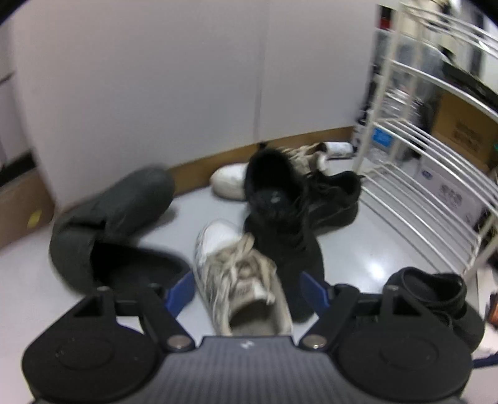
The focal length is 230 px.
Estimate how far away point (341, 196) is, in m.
0.437
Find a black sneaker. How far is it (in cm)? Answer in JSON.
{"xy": [275, 190], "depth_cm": 40.5}
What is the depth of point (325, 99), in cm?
59.6
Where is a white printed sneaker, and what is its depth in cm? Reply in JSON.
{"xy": [239, 286], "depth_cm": 29.0}
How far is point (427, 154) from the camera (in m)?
0.389
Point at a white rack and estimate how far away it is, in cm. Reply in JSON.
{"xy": [405, 194], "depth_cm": 61.3}
